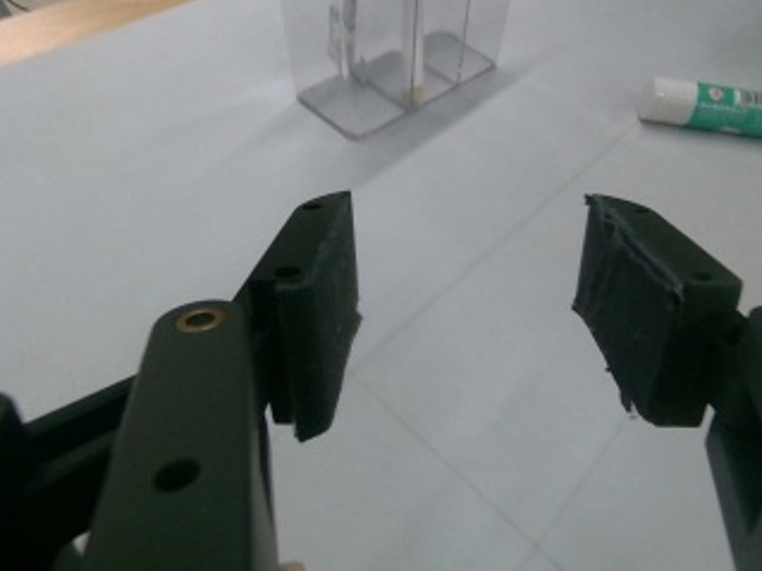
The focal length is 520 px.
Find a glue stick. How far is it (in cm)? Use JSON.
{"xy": [686, 103], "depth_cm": 29.9}
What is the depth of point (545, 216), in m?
0.26
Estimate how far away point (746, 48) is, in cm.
38.6
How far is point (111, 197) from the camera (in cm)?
25.1
